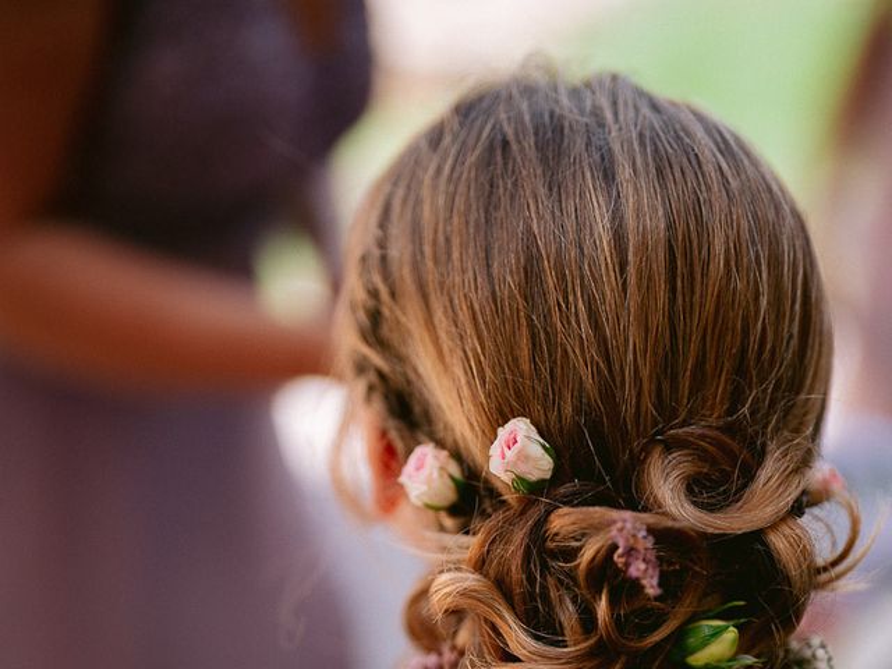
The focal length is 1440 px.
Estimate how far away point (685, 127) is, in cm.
53.1
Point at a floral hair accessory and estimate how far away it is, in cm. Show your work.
Location: (636, 554)
Edges: (622, 514), (654, 595)
Size in the image = √((654 − 622)² + (595 − 514)²) = 87 px
Real size ≈ 2.8 cm
Distance from the camera = focal length × real size / size in the image = 1440 × 2.8 / 87 = 46.3 cm
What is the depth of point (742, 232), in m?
0.511
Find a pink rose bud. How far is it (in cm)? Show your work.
Location: (521, 456)
Edges: (506, 424), (535, 489)
Size in the image = √((535 − 506)² + (489 − 424)²) = 71 px
Real size ≈ 2.4 cm
Distance from the camera = focal length × real size / size in the image = 1440 × 2.4 / 71 = 48.7 cm
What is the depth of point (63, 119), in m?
0.677
